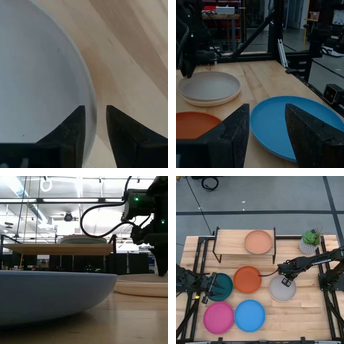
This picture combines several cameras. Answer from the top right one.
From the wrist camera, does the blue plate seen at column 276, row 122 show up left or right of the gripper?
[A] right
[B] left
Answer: A
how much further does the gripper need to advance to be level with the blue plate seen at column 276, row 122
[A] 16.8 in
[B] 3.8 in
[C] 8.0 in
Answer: C
